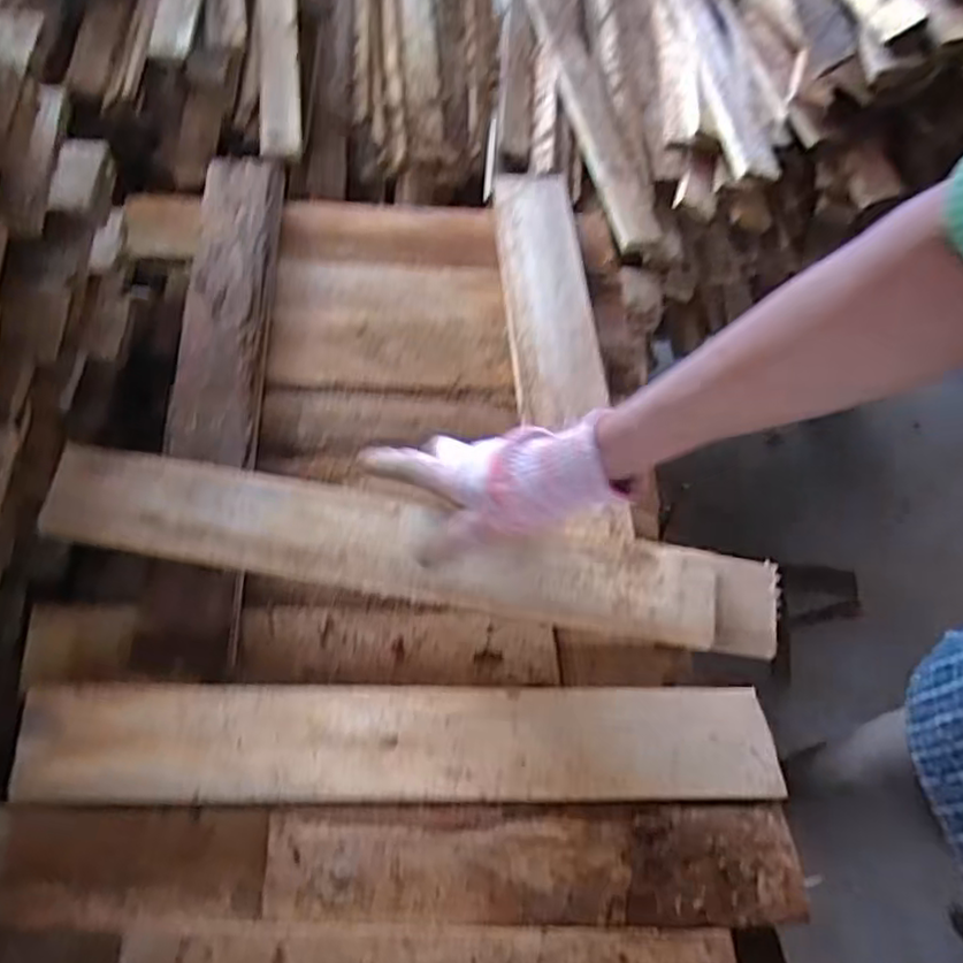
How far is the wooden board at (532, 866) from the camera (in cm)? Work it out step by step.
Edges: (262, 876), (802, 869)
Actual size ≈ 33.3 cm
Apparent size = √((802 - 262)² + (876 - 869)²) = 540 px
Focal length ≈ 770 px
Distance = focal length · actual size / apparent size = 770 · 33.3 / 540 = 47.5 cm
